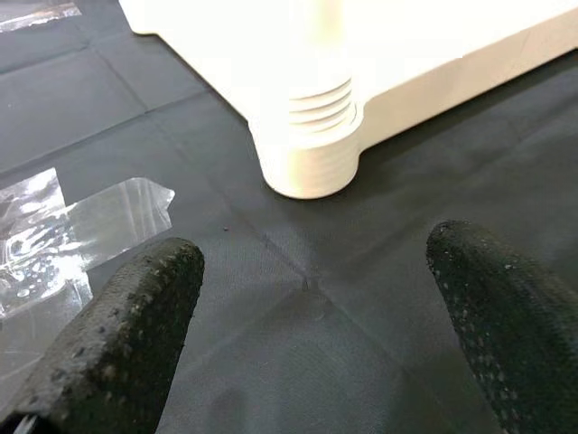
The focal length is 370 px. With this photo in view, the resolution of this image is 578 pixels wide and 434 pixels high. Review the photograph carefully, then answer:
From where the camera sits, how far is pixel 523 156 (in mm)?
204

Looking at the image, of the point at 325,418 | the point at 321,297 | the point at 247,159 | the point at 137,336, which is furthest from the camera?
the point at 247,159

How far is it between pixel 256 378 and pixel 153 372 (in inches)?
2.89

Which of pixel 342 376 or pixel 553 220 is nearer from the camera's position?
pixel 342 376

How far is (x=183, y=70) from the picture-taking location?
1.055ft

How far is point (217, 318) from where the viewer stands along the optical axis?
0.15 meters

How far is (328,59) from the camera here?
0.15m

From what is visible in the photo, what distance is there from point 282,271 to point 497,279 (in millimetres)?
107

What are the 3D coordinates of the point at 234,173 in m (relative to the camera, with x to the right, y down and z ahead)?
(-0.034, -0.026, 0.217)

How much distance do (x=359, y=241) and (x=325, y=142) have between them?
49 mm

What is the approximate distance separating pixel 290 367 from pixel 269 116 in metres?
0.11

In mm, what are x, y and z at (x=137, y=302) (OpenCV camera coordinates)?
(-28, 16, 67)

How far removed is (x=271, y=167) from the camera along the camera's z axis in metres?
0.19

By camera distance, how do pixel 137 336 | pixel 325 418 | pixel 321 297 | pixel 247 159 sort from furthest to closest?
1. pixel 247 159
2. pixel 321 297
3. pixel 325 418
4. pixel 137 336

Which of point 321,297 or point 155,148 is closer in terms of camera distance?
point 321,297

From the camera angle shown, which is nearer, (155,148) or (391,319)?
(391,319)

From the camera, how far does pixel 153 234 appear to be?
0.19m

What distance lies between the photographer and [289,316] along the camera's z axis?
5.95 inches

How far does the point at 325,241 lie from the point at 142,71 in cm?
25.7

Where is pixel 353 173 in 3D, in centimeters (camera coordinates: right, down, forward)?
(3.4, -2.4, 20.1)

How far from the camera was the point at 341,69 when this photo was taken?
15.2 cm

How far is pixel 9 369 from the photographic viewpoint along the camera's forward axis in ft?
0.48

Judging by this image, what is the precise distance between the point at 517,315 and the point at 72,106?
1.109ft
